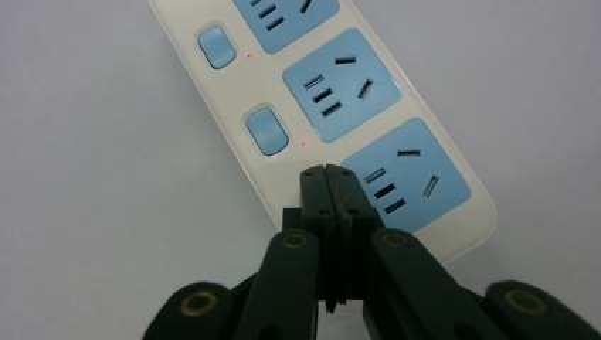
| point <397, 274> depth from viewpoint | 0.06 m. |
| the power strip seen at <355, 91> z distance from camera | 0.11 m. |
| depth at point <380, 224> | 0.08 m. |
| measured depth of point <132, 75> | 0.16 m. |
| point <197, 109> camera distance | 0.16 m. |
